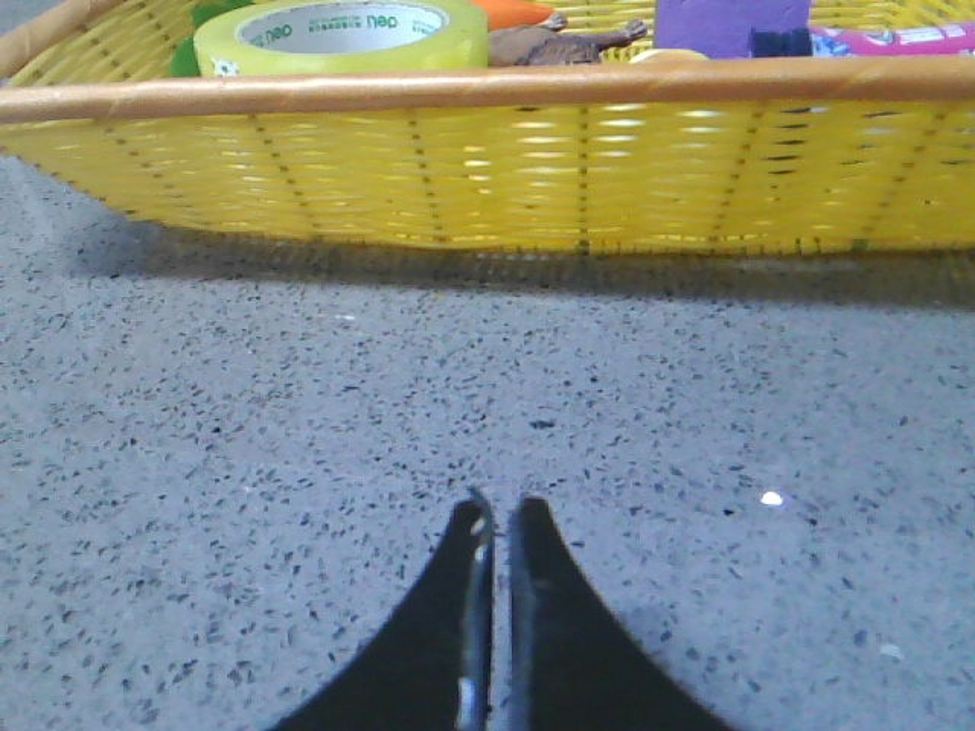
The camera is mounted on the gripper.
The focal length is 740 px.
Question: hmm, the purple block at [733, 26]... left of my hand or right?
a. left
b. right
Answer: b

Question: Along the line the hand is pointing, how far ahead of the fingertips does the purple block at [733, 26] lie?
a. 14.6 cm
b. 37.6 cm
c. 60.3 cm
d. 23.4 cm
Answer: d

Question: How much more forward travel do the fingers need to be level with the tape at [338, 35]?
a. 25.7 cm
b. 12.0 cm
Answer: a

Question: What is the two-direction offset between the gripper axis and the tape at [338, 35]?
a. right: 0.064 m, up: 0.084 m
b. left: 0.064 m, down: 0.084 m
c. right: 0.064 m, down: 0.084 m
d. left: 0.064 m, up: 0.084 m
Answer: d

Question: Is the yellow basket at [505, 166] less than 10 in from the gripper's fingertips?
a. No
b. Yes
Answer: b

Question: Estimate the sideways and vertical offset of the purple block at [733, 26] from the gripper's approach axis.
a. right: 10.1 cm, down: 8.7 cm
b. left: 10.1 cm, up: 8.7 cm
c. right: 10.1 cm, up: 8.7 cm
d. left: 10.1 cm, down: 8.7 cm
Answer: c

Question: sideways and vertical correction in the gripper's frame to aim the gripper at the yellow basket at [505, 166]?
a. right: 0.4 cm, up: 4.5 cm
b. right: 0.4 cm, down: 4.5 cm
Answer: a

